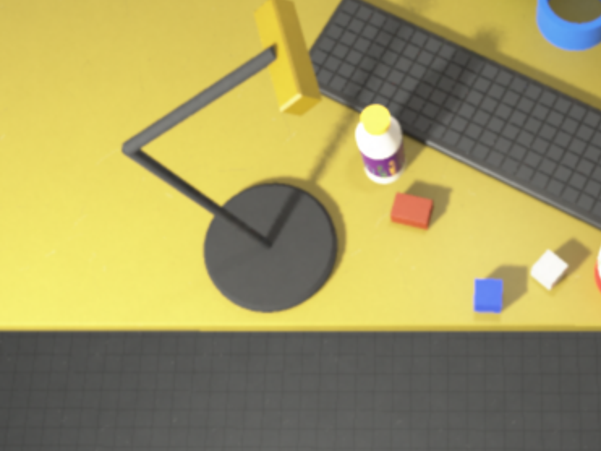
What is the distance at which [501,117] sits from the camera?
1184 mm

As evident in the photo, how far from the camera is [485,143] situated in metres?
1.18

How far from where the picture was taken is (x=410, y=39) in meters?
1.24

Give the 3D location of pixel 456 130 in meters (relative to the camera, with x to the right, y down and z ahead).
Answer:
(0.180, -0.110, 1.190)

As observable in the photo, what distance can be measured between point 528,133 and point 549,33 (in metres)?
0.13

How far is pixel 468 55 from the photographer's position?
121.5cm

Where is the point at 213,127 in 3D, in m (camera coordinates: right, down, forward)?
(-0.103, -0.117, 1.257)

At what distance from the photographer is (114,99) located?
4.231ft

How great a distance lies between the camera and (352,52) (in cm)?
124.1

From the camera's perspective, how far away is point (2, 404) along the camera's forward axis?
2.19 m

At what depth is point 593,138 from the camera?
1.16 metres

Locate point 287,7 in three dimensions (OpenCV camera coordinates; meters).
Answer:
(-0.010, -0.170, 0.815)

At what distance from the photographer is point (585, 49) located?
1.21 metres
